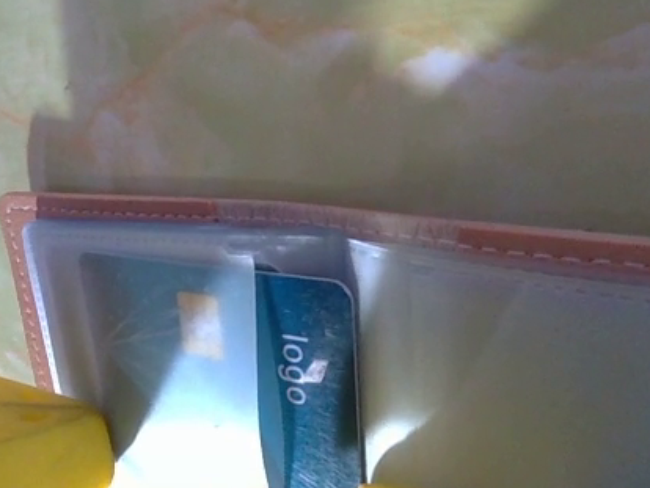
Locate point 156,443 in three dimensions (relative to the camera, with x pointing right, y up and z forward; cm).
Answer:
(-3.2, -3.8, 11.3)

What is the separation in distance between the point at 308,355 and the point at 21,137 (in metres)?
0.082

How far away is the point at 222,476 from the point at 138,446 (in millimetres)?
21

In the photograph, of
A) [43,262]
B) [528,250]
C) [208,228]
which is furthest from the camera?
[43,262]

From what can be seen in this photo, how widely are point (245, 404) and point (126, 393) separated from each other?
0.096 feet

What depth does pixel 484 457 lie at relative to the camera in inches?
3.36

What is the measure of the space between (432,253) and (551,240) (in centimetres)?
1.5

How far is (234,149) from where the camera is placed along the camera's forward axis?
98mm

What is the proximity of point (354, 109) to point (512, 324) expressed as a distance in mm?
36

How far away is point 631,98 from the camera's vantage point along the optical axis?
0.223 feet

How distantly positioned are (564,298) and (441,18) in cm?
3.7

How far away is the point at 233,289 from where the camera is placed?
0.302ft

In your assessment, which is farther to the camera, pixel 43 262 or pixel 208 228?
pixel 43 262

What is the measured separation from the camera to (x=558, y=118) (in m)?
0.072

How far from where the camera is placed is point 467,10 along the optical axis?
75mm

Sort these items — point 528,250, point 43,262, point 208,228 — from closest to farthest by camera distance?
point 528,250
point 208,228
point 43,262

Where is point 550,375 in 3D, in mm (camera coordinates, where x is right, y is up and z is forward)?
(29, -17, 78)

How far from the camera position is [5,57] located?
123 millimetres

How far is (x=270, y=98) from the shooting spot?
9.2 centimetres

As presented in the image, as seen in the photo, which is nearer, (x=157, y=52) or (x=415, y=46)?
(x=415, y=46)

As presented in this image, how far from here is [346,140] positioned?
0.087 m

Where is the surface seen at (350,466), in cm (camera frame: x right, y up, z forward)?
(0.4, -3.4, 9.2)

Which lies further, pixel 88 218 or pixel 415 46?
pixel 88 218
